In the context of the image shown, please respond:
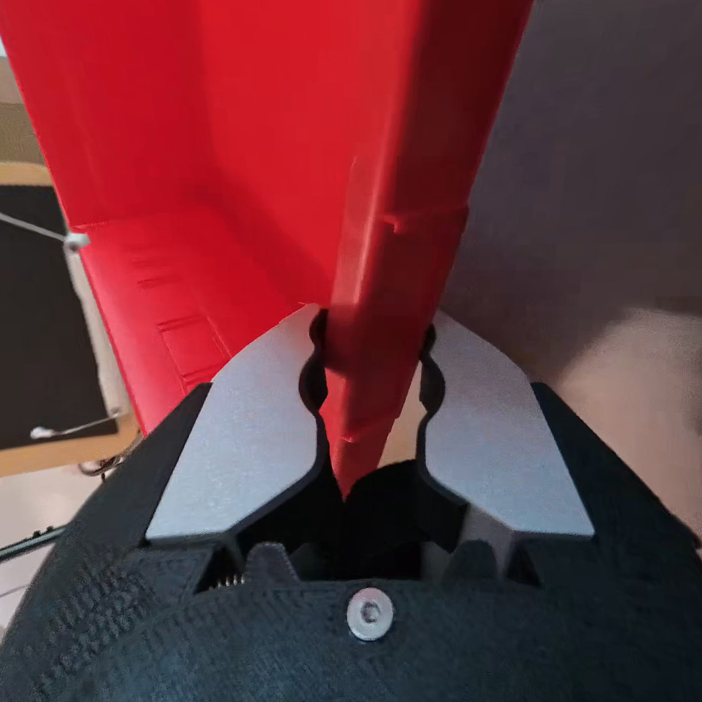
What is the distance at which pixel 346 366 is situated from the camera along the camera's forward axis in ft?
0.358

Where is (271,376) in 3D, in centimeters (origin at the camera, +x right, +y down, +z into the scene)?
(-1.8, 0.6, 9.7)

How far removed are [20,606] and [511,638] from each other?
0.065 meters

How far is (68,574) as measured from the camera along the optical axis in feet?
0.201

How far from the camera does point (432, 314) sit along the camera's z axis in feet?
0.348

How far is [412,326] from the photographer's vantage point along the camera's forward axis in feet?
0.348

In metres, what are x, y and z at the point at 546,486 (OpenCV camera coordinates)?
(0.035, 0.023, 0.068)

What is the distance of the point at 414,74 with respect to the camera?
0.062m

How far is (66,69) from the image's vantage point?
225 millimetres

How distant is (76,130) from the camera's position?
0.810 feet

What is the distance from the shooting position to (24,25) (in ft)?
0.680

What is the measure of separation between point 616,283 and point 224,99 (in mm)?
225

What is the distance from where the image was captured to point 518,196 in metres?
0.142

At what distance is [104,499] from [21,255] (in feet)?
1.513

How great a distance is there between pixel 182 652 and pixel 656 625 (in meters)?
0.059

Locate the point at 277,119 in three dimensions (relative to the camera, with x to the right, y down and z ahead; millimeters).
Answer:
(-32, -106, 180)

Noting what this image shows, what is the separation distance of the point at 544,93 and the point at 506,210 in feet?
0.127
